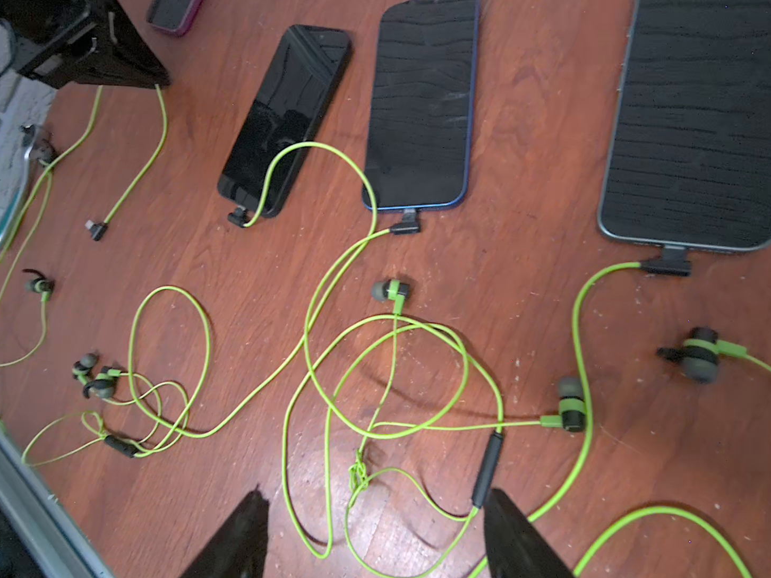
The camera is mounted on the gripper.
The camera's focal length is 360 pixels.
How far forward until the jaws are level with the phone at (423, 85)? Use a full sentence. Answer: The gripper's remaining advance to be level with the phone at (423, 85) is 21.4 cm.
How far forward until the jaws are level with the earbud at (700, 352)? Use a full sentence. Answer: The gripper's remaining advance to be level with the earbud at (700, 352) is 6.9 cm.
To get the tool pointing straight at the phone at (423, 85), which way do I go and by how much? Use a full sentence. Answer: The lateral and vertical move bringing the gripper in line with the phone at (423, 85) is 2.9 cm right and 10.6 cm up.
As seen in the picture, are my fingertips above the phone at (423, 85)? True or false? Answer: False.
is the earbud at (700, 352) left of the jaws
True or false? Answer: false
